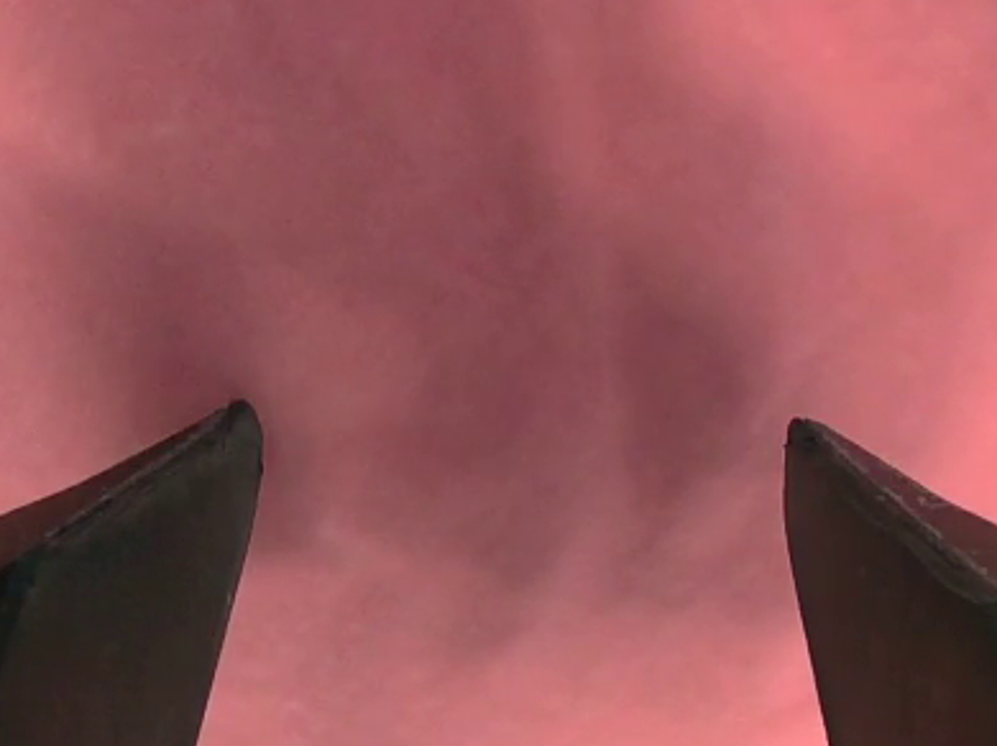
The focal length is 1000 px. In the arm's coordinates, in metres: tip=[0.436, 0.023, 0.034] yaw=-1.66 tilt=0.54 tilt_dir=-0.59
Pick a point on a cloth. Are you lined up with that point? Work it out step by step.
Cloth: at (548, 95)
Where the gripper would land: (498, 392)
Error right in the picture ≈ 0.008 m
Error up in the picture ≈ 0.047 m
Picture right, in the arm's axes = (cos(yaw), sin(yaw)) = (cos(-1.66), sin(-1.66)) = (-0.089, -0.996)
Picture up, in the arm's axes = (-sin(yaw), cos(yaw)) = (0.996, -0.089)
Move = error right × picture right + error up × picture up = 0.008 × (-0.089, -0.996) + 0.047 × (0.996, -0.089) = (0.046, -0.012) m
Target = tip + move = (0.436, 0.023) + (0.046, -0.012) = (0.482, 0.011) m
Length of the move = √(0.046² + (-0.012)²) = 0.048 m
Lined up (within 0.02 m)? 0.048 ≥ 0.02, so no
